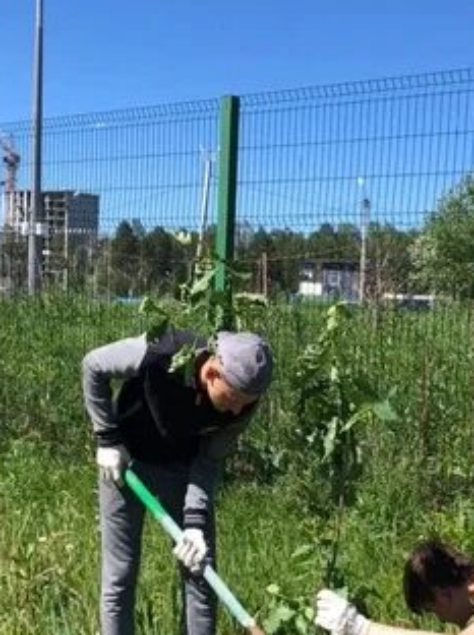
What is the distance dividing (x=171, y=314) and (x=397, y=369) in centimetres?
247

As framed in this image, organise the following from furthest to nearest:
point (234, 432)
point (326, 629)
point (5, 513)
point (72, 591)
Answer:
point (5, 513) > point (72, 591) > point (234, 432) > point (326, 629)

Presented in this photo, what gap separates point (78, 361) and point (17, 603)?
3.40m

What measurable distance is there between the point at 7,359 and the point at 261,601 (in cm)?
444

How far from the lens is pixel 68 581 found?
15.3ft

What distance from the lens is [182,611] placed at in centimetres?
397

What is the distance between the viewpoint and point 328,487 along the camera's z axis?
3210 mm

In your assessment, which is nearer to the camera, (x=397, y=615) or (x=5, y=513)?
(x=397, y=615)

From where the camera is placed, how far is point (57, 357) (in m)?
7.95

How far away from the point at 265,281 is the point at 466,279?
126 centimetres

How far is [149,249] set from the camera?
762 cm

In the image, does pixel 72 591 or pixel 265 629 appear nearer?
pixel 265 629

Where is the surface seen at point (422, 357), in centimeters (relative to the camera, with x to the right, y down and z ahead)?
(94, 20, 588)

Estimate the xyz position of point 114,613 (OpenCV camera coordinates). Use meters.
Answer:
(-0.40, 0.96, 3.74)

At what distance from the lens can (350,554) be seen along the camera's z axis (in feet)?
16.7

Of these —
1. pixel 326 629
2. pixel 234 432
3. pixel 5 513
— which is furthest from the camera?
pixel 5 513

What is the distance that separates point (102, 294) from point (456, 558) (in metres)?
5.14

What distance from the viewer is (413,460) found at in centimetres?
578

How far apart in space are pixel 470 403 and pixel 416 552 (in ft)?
8.84

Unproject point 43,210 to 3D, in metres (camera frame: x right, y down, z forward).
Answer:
(-1.39, -0.76, 8.60)

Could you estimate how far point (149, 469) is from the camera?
12.5 feet

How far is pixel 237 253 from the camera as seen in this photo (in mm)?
6816

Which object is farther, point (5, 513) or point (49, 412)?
point (49, 412)
